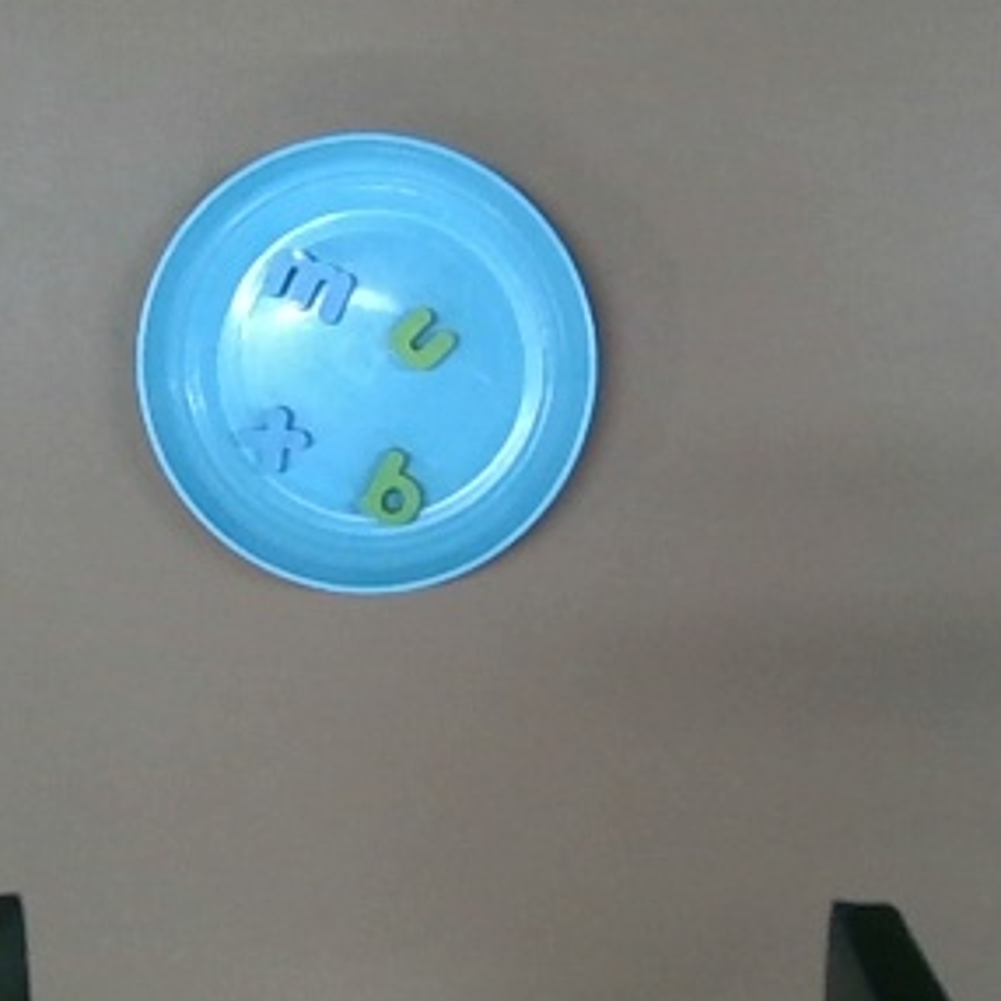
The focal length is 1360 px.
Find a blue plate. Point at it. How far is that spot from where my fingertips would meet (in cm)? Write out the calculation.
Where the fingertips would meet: pixel (426, 979), depth: about 16.4 cm
Blue plate: pixel (365, 355), depth: about 60.9 cm
Ahead = object depth - fingertip depth = 60.9 - 16.4 = 44.5 cm
Right of the fingertips: about -5.5 cm
Down from the fingertips: about -11.2 cm
Total distance = sqrt(ahead^2 + right^2 + down^2) = sqrt(44.5^2 + (-5.5)^2 + (-11.2)^2) = 46.2 cm
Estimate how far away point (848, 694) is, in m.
0.635
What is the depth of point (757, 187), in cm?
61.2
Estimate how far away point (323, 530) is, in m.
0.612
